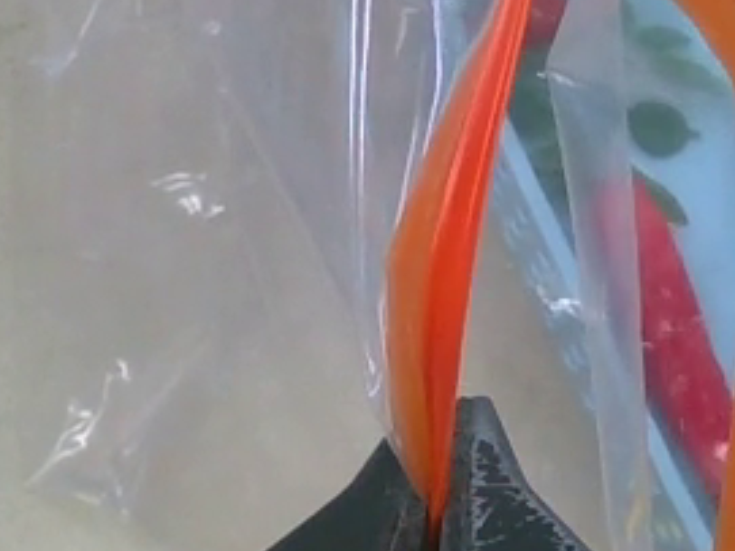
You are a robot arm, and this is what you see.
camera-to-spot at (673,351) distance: 0.35 m
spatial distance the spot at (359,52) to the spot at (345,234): 0.06 m
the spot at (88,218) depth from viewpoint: 0.37 m
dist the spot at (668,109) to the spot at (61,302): 0.22 m
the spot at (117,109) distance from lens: 0.38 m
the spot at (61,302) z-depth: 0.36 m
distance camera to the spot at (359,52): 0.36 m
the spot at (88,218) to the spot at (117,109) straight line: 0.04 m
